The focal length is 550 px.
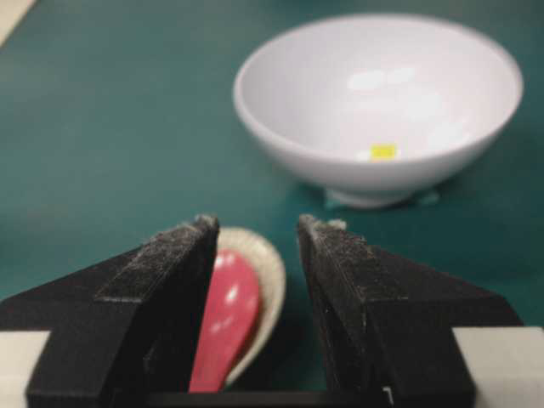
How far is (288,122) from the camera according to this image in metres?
0.356

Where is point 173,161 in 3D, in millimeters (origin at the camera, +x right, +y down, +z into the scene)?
(-66, -35, 384)

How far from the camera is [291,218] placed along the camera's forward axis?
32.9 centimetres

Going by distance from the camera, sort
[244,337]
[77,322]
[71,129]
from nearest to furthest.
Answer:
[77,322] < [244,337] < [71,129]

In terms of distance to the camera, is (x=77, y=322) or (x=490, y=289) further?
(x=490, y=289)

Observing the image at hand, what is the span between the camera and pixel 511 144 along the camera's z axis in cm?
36.7

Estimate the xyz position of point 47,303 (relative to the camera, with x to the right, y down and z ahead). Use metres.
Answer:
(-0.035, 0.014, 0.086)

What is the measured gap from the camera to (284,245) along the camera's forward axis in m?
0.313

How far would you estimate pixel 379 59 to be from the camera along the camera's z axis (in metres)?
0.374

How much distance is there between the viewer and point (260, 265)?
27.0 centimetres

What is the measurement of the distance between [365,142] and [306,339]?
0.153 metres

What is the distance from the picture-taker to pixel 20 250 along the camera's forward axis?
32.8 centimetres

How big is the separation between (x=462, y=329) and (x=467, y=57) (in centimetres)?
29.4

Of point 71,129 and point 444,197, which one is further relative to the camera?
point 71,129

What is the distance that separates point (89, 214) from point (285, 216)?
4.88 inches

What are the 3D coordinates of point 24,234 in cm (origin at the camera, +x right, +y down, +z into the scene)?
(-15.0, 1.4, 33.9)

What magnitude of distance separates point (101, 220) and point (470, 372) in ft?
0.983

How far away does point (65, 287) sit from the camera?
0.095 m

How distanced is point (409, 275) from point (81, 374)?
6.0cm

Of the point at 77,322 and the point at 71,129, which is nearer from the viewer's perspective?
the point at 77,322

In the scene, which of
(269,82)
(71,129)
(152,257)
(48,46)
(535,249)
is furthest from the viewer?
(48,46)

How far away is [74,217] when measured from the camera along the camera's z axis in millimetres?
347

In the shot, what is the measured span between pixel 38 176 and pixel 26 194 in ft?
0.063
